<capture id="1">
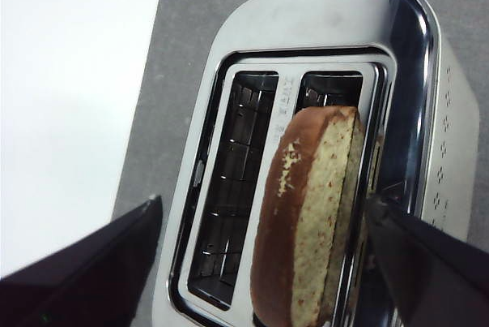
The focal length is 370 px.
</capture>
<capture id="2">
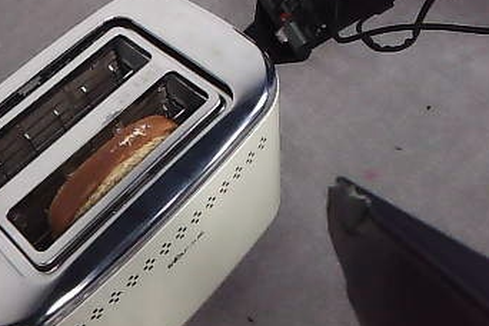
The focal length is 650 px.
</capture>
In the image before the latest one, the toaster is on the right.
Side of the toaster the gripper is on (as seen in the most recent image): right
